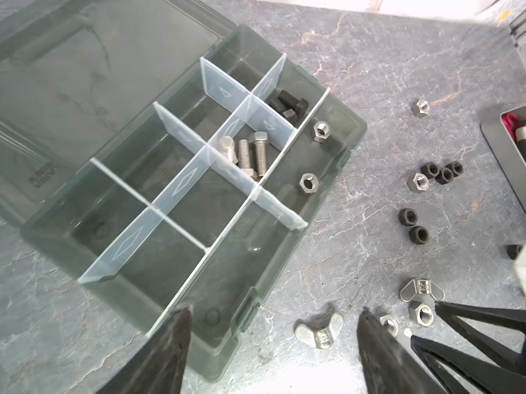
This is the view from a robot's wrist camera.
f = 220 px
Question: Which one is closer to the fingertips here, the dark grey organizer box seen at (344, 160) or the box lid seen at (54, 84)? Tell me briefly.
Answer: Should be the dark grey organizer box.

